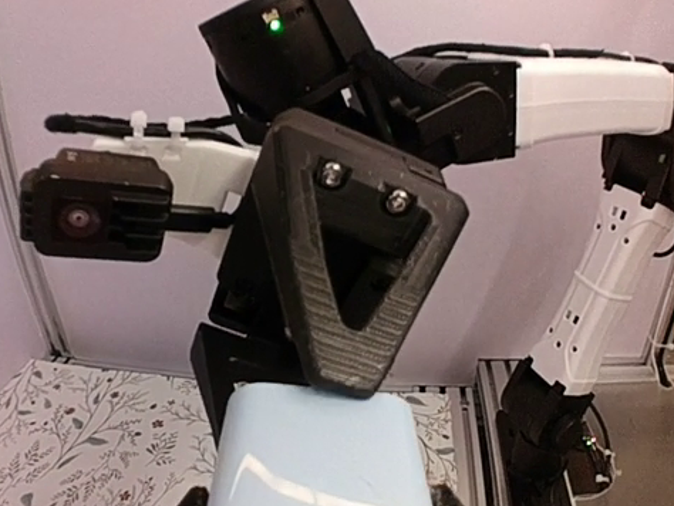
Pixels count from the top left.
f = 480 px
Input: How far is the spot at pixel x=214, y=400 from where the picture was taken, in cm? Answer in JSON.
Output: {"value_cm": 16.1}
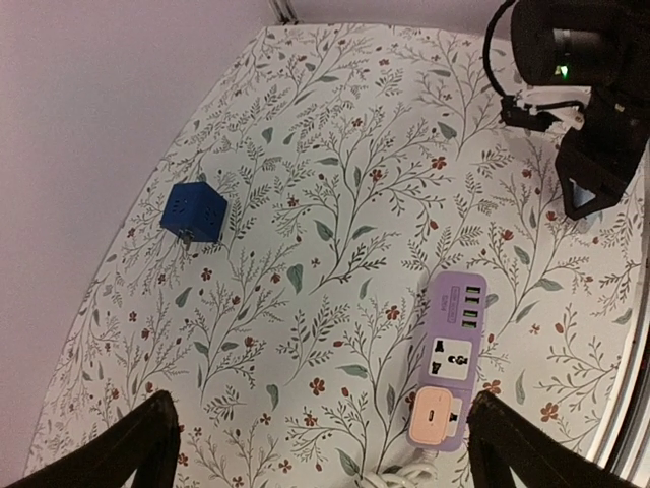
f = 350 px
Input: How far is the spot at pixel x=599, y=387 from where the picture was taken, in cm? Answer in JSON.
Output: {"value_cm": 23.2}
